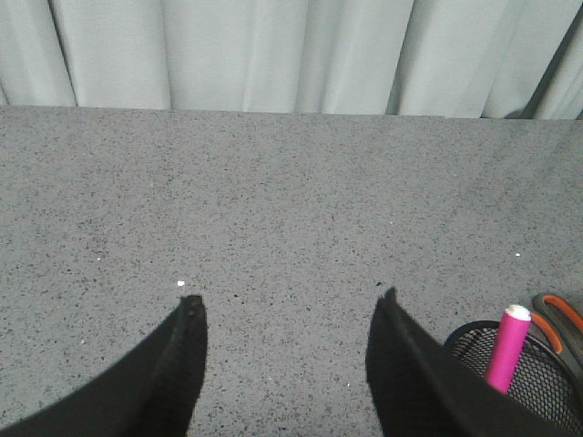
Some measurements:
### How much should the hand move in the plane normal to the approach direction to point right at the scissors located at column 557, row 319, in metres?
Right: 0.251 metres, down: 0.179 metres

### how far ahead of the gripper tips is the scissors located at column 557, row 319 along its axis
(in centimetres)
25.5 centimetres

